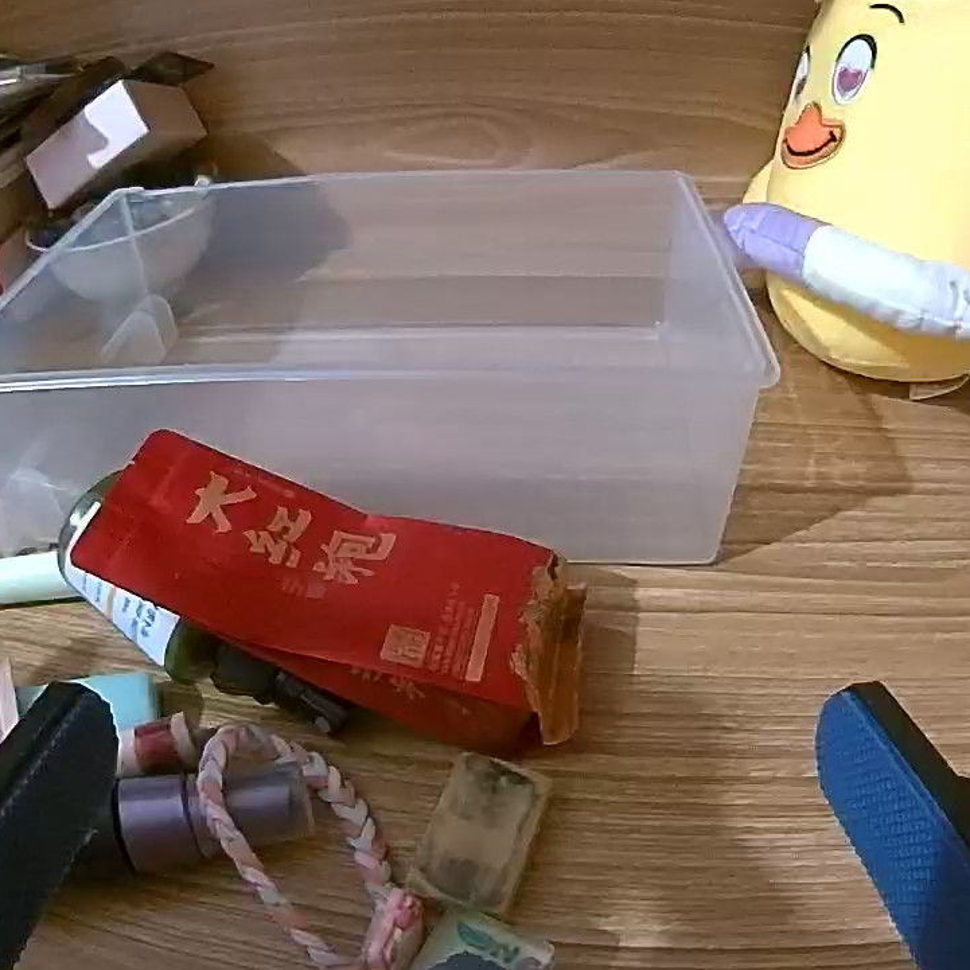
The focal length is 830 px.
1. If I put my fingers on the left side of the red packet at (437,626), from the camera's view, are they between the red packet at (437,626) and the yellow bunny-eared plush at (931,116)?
no
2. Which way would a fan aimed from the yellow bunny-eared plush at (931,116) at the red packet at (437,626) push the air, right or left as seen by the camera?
left
